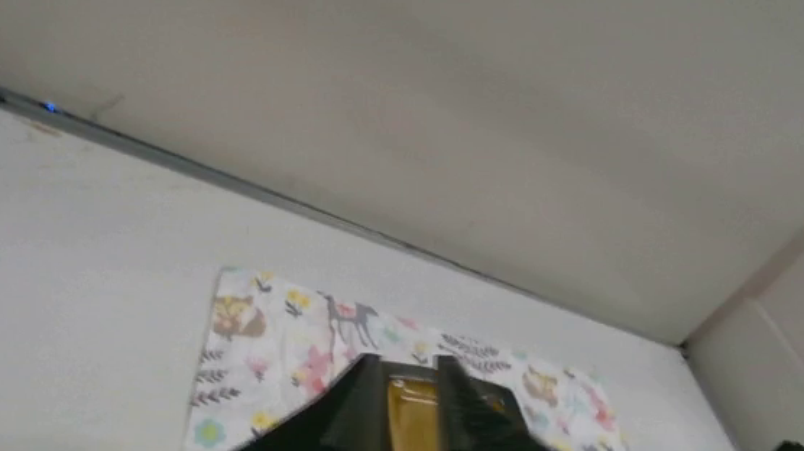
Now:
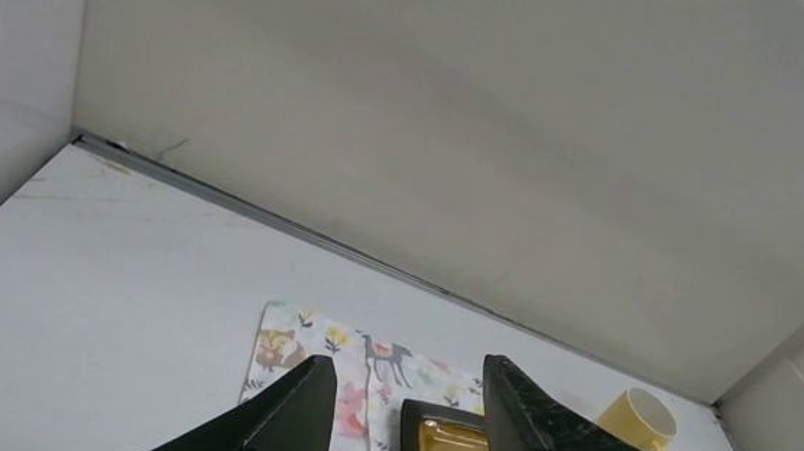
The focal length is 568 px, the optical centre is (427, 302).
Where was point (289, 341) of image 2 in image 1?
[248, 308]
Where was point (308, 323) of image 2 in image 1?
[267, 287]
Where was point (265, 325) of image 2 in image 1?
[220, 293]
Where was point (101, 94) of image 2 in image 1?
[19, 47]
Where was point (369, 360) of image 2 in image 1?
[333, 322]
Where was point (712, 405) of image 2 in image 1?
[679, 346]
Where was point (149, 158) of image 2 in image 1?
[82, 118]
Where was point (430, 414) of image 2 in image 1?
[397, 374]
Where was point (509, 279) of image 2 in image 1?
[474, 231]
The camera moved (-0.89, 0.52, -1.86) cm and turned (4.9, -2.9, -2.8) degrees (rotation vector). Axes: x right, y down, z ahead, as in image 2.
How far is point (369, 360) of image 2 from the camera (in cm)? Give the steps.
Match in image 1: (333, 322)
Lens distortion: small
Without the rotation = (333, 322) rotated by (-4.9, 2.9, 2.8) degrees = (360, 367)
Disparity in x = 360 - 369 = -9 px, too small to triangulate
Depth by eye ≈ 66.0 cm
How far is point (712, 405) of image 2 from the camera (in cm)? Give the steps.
Match in image 1: (679, 346)
Lens distortion: small
Without the rotation = (679, 346) rotated by (-4.9, 2.9, 2.8) degrees = (714, 410)
Disparity in y = 410 - 405 = 5 px, too small to triangulate
Depth by eye ≈ 110.5 cm
